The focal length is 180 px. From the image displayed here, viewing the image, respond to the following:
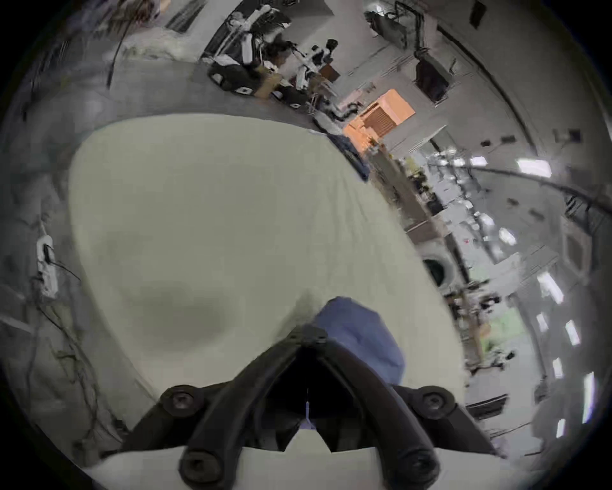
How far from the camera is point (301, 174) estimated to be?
417 millimetres

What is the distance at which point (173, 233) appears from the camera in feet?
0.551

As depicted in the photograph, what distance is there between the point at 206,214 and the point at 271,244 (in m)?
0.101

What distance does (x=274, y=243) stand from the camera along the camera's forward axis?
0.877 ft

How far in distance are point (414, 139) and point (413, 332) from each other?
20.803 feet

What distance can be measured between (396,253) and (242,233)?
2.161 feet

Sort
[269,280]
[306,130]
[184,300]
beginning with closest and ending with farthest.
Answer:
1. [184,300]
2. [269,280]
3. [306,130]

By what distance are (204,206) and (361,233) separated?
419mm

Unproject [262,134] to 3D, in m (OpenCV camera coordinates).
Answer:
(-0.107, -0.269, 0.381)

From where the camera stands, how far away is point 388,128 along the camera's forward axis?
4.838m

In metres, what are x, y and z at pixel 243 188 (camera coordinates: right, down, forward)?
(-0.101, -0.092, 0.270)

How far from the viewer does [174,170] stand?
0.191 m

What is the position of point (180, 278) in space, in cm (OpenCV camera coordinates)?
(-13.0, 3.3, 15.7)

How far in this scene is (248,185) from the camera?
10.99 inches

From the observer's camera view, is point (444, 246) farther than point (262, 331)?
Yes

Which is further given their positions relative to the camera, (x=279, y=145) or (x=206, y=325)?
(x=279, y=145)

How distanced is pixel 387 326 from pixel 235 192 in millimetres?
436

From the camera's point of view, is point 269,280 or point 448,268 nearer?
point 269,280

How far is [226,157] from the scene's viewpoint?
27.1cm

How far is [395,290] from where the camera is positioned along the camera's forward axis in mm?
517

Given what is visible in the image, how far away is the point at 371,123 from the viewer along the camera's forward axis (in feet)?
16.587

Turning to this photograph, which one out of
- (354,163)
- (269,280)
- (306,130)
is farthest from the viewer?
(354,163)

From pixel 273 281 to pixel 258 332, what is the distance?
71 millimetres
